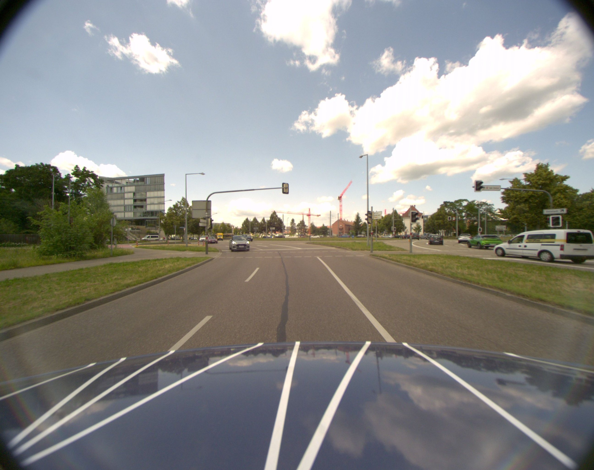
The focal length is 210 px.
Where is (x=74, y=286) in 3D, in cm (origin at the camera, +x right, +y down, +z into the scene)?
(-742, 162, 693)

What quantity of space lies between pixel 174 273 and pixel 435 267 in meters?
10.9

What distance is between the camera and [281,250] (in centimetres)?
2166

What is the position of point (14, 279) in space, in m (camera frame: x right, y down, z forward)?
(-10.81, 1.62, 7.95)

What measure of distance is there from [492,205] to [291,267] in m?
94.6

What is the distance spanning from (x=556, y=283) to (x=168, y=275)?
12.9 metres

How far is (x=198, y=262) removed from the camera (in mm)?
12643

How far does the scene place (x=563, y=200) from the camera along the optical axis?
2346 cm

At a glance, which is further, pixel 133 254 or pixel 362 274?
pixel 133 254

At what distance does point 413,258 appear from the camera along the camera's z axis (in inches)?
478

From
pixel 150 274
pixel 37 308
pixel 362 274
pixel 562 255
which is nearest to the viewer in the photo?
pixel 37 308

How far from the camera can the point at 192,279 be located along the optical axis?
27.2 ft

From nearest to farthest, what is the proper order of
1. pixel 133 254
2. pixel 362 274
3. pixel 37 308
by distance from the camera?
pixel 37 308 < pixel 362 274 < pixel 133 254

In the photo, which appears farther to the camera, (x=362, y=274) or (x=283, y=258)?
(x=283, y=258)

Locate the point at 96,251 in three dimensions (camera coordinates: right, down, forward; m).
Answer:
(-15.03, 1.07, 15.58)

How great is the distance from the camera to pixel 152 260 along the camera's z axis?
1407 centimetres

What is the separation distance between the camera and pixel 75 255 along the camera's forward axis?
40.2 feet

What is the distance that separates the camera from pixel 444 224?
67.9 m

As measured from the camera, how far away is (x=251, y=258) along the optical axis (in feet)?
51.0

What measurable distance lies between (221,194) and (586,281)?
19.7 m

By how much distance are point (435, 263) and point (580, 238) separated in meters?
6.76

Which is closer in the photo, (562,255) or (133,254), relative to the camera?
(562,255)

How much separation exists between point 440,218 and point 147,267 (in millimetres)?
80786
